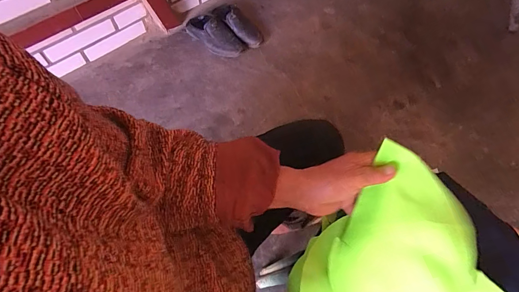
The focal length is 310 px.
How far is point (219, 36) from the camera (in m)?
1.115
